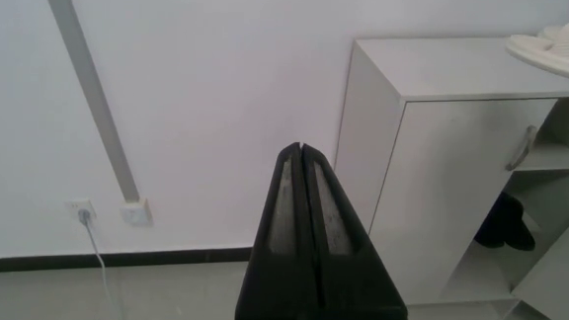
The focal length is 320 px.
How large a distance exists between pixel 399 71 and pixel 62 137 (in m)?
0.831

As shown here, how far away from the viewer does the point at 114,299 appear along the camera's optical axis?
3.575ft

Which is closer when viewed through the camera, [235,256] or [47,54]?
[47,54]

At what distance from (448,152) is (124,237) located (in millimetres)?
1022

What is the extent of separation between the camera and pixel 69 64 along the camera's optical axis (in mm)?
722

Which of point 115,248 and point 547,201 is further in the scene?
point 115,248

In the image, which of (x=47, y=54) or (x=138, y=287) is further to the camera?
(x=138, y=287)

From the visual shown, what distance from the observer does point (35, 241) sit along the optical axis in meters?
1.068

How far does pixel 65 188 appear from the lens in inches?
37.08

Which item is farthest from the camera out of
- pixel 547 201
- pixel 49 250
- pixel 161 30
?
pixel 49 250

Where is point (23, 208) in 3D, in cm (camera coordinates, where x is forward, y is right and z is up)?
(97.6, -81.0, -15.2)

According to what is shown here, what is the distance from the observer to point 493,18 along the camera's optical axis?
77.0cm

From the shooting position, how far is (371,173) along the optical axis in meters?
0.667

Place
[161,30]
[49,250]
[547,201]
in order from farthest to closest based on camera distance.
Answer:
[49,250], [547,201], [161,30]

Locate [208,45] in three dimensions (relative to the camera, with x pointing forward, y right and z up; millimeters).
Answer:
(733, -170, 256)

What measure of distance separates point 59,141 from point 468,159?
966 mm

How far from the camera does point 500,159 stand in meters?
0.617

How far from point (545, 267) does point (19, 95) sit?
1.425 m

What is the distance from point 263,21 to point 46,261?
1.122m

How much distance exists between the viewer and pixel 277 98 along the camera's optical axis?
2.722 ft

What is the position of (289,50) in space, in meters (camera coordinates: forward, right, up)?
(0.762, 0.012, 0.252)

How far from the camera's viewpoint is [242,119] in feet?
2.806

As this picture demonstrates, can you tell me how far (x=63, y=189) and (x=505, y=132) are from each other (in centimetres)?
111.0
